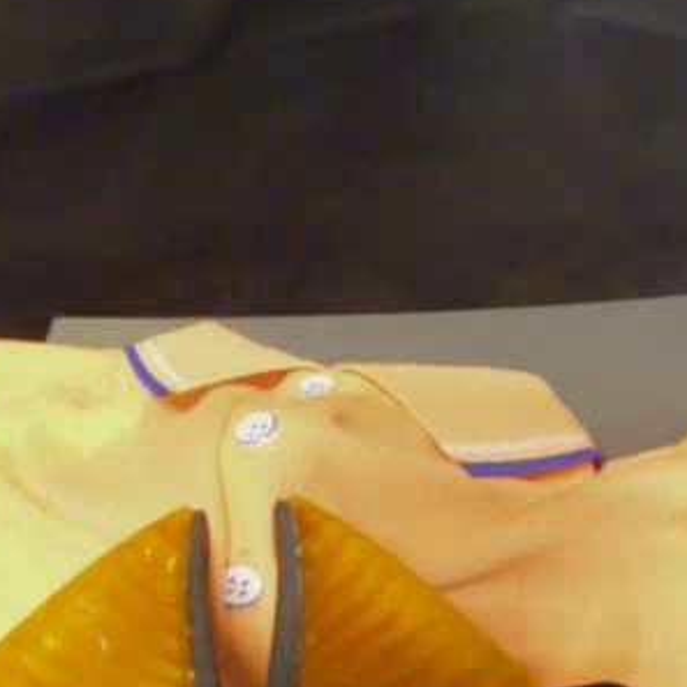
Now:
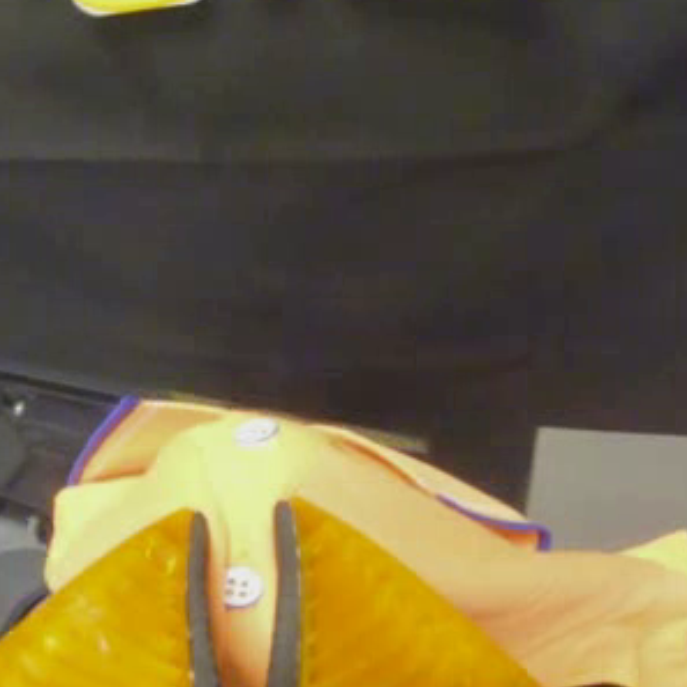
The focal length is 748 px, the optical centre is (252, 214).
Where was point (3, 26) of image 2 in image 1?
out of view
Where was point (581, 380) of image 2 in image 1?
[264, 301]
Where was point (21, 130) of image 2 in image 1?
out of view
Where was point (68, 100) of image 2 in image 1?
out of view
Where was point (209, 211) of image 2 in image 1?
out of view
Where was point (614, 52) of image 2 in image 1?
out of view
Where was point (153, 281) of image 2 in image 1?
out of view
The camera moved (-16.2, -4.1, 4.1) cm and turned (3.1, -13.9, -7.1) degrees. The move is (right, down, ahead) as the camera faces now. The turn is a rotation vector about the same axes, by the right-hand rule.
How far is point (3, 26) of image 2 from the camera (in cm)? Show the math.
Match in image 1: out of view, so can't triangulate
Estimated depth ≈ 61.6 cm
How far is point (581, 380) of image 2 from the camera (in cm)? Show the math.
Match in image 1: (264, 301)
Lens distortion: too large to triangulate
Estimated depth ≈ 71.4 cm
